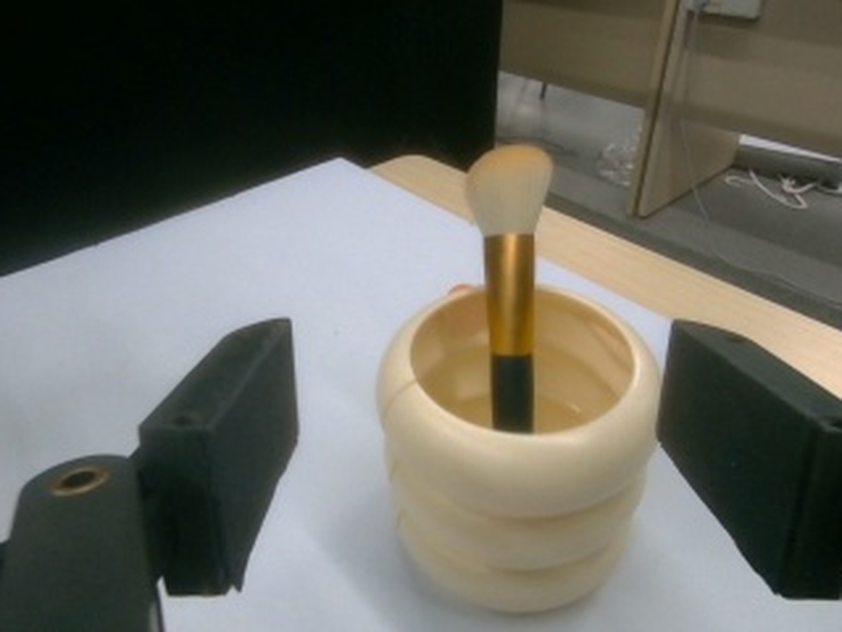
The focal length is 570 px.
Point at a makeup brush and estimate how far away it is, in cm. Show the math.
Pixel: (509, 175)
Opposite edges: (492, 411), (511, 145)
Span in the image = √((511 − 492)² + (411 − 145)²) = 267 px
True span ≈ 10.0 cm
Depth = focal length × true span / span in the image = 570 × 10.0 / 267 = 21.3 cm
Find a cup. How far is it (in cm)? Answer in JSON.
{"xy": [514, 504], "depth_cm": 17.8}
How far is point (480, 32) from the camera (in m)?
1.159
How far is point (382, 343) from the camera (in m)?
0.360
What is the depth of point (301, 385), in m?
0.334
